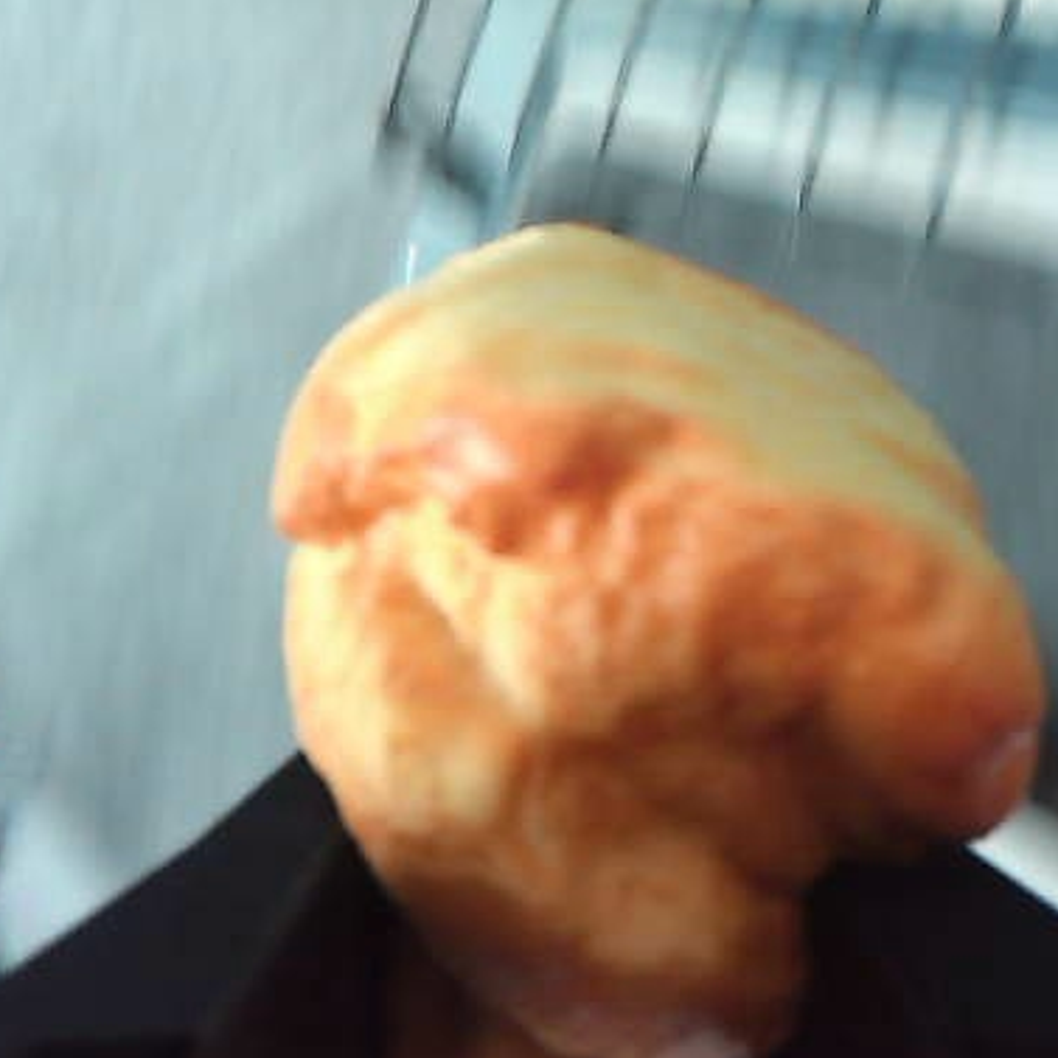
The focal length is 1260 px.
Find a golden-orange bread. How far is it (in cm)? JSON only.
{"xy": [660, 632], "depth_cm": 6.9}
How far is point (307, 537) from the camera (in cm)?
8.4
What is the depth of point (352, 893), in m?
0.090
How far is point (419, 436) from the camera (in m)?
0.076
